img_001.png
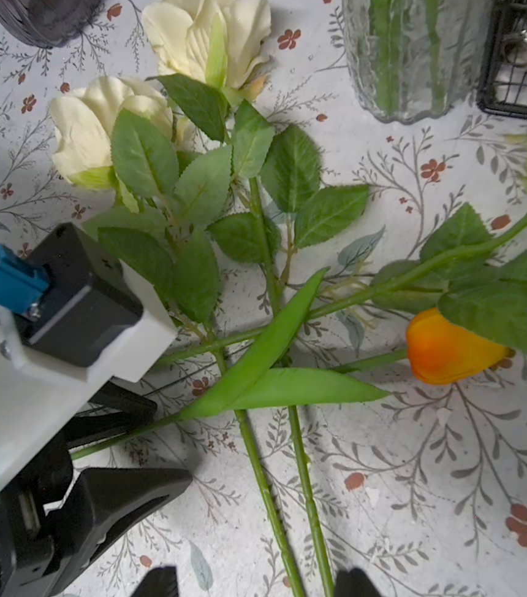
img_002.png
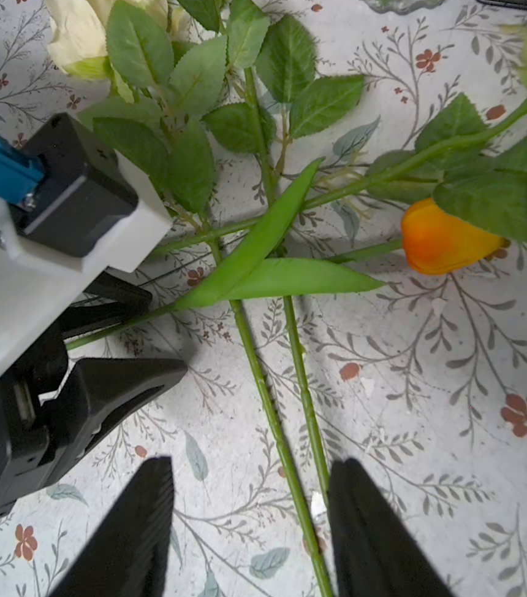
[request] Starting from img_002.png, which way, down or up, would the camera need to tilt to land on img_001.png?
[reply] Up.
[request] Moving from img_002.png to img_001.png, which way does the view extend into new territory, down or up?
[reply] Up.
